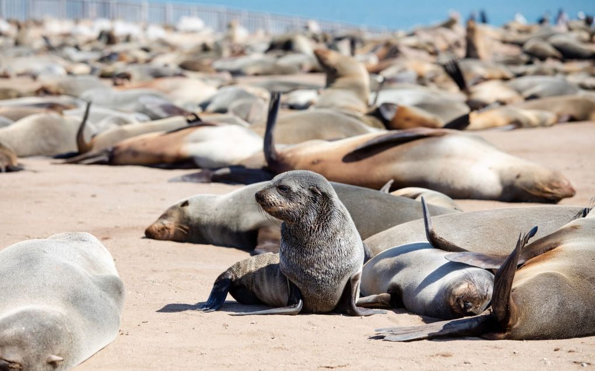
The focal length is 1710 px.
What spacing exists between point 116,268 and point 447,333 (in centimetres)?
315

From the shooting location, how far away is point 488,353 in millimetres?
6457

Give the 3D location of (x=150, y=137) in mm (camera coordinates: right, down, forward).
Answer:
(-1615, -527, 18844)

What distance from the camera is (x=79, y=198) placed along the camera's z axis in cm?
1423

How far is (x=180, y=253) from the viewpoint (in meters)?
11.1

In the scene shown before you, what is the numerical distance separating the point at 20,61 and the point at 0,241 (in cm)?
3262

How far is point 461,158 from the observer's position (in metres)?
14.2

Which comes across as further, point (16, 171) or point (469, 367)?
point (16, 171)

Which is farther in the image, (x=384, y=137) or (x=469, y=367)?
(x=384, y=137)

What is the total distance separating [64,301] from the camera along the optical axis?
6.30 m

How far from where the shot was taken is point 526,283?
7035 mm

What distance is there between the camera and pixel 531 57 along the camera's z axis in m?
48.9

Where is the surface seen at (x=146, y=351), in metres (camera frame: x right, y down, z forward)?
(-0.57, 0.63, 6.50)

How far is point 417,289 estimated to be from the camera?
8.25m

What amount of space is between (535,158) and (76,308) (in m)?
12.8

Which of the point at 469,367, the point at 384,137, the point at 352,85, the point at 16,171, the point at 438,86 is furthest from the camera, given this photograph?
the point at 438,86

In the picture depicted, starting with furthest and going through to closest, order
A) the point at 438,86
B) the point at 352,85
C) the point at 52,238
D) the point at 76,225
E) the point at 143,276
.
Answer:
1. the point at 438,86
2. the point at 352,85
3. the point at 76,225
4. the point at 143,276
5. the point at 52,238

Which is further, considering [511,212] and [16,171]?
[16,171]

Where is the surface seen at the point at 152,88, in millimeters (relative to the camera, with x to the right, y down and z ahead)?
(-2689, -1807, 31750)

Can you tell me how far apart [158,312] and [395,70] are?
31.0 m

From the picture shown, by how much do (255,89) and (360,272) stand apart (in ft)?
73.6

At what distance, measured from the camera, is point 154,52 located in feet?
177

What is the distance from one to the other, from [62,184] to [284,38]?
3600 cm
